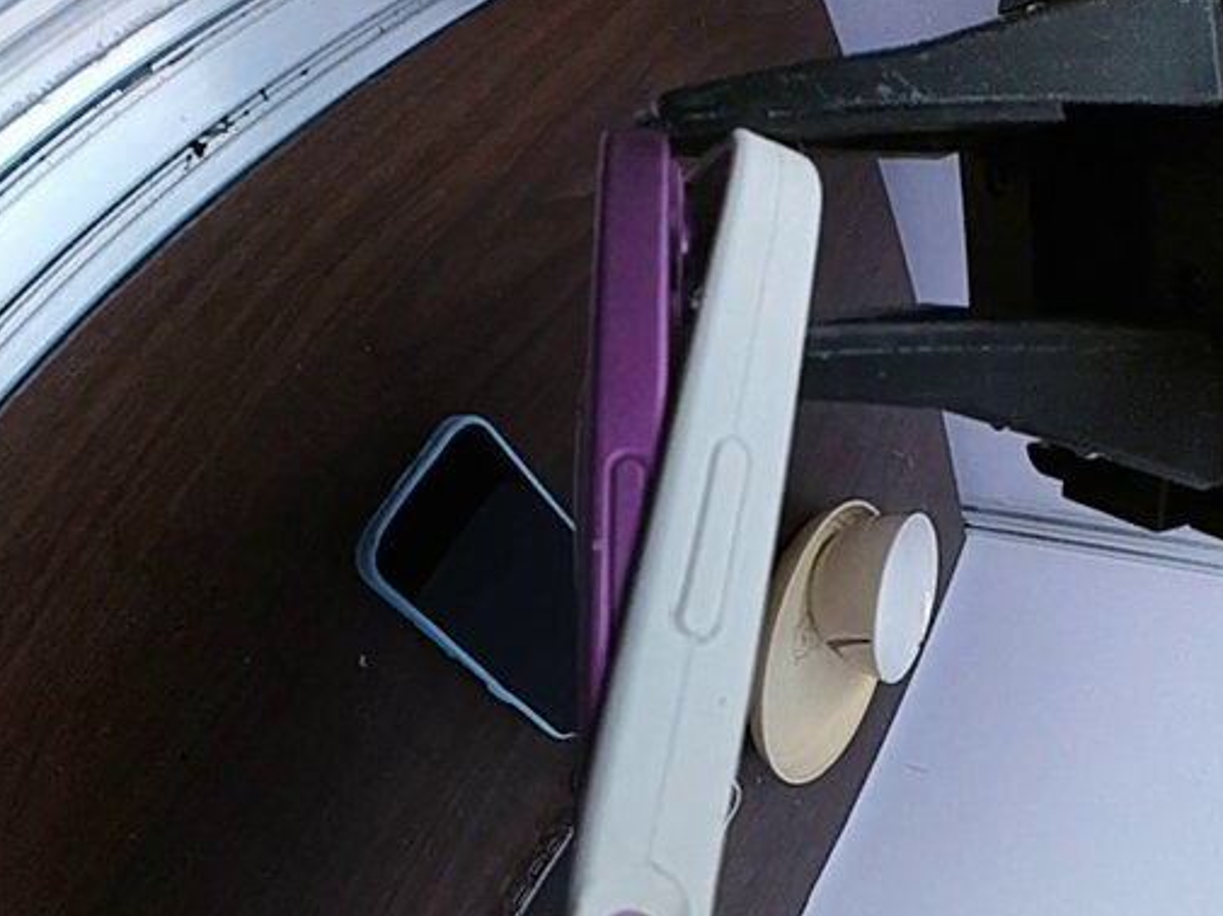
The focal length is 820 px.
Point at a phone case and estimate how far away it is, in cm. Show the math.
Position in the image: (676, 694)
Edge pixels: (622, 616), (756, 634)
Apparent size = √((756 - 622)² + (634 - 616)²) = 135 px
Real size ≈ 1.1 cm
Distance = focal length · real size / apparent size = 820 · 1.1 / 135 = 6.7 cm
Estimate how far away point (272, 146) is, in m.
0.23
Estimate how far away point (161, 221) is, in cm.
20.7
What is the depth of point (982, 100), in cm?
8.3
